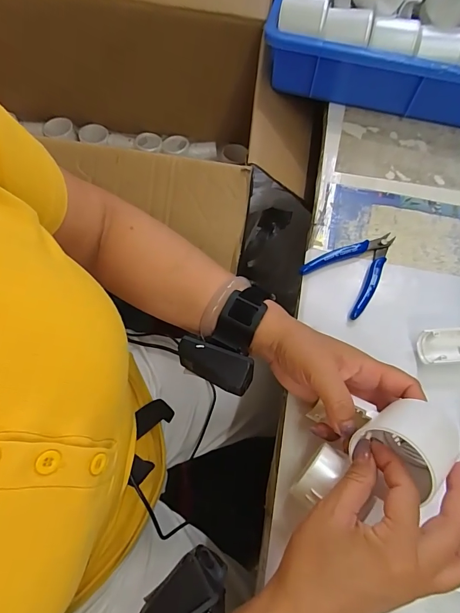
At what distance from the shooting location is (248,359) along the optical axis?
314mm

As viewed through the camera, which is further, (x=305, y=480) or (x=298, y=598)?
(x=305, y=480)

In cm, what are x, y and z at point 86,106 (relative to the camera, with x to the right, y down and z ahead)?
(-29.0, -40.0, 78.8)

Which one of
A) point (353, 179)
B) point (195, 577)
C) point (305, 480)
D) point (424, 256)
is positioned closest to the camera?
point (195, 577)

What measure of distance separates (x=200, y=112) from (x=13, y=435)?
0.742m

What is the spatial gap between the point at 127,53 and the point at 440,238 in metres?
0.626

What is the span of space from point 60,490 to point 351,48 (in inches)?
22.22

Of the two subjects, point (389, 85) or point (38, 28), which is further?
point (38, 28)

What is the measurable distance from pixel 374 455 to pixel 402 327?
17.5 cm

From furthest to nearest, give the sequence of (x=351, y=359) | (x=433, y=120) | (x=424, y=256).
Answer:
(x=433, y=120)
(x=424, y=256)
(x=351, y=359)

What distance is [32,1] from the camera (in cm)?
64.8

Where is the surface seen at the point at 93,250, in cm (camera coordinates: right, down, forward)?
(-12.3, -4.8, 34.0)

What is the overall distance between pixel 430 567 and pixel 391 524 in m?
0.037

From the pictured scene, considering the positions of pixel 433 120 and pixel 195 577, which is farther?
pixel 433 120

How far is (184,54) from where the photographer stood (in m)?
0.686

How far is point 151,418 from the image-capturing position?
1.308ft

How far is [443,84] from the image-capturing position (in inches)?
19.14

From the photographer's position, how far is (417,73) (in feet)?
1.586

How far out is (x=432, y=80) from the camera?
0.484m

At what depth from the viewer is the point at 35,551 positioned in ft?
0.581

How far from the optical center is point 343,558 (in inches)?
7.64

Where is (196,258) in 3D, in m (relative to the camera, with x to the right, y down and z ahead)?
(-0.030, -0.042, 0.344)

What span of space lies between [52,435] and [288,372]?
0.177 m
